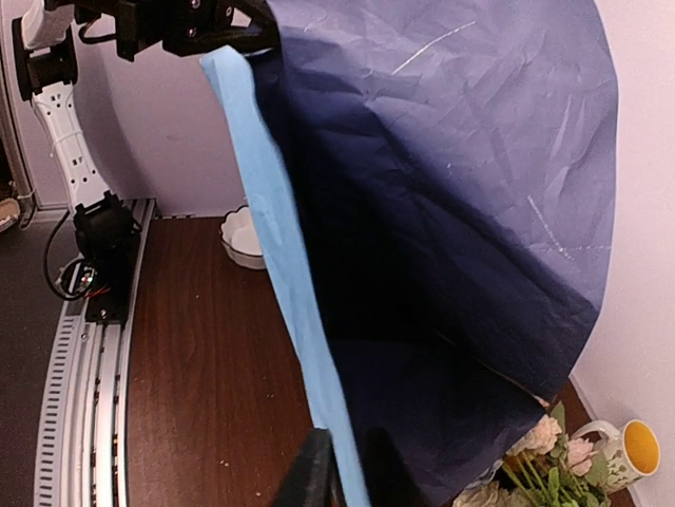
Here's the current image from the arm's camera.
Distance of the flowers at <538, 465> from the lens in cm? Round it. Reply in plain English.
Judging by eye, the flowers at <538, 465> are 33 cm from the camera.
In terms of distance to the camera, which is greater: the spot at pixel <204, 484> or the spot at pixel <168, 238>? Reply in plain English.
Comparing the spot at pixel <168, 238> and the spot at pixel <204, 484>, the more distant object is the spot at pixel <168, 238>.
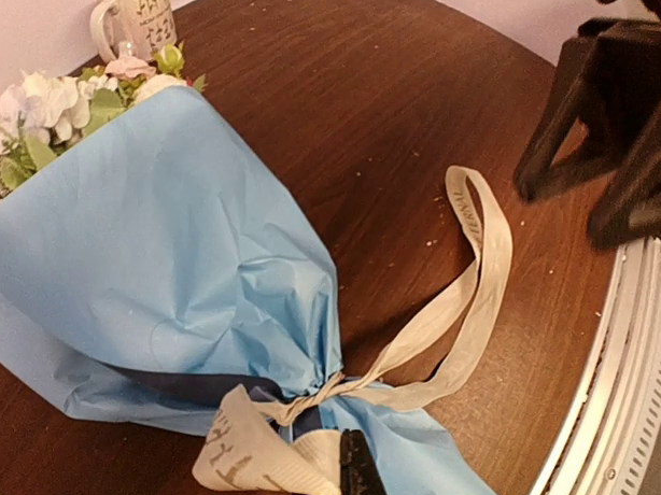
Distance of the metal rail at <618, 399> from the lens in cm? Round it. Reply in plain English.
Judging by eye, the metal rail at <618, 399> is 24 cm from the camera.
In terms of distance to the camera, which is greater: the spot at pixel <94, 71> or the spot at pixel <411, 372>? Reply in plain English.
Comparing the spot at pixel <411, 372> and the spot at pixel <94, 71>, the more distant object is the spot at pixel <94, 71>.
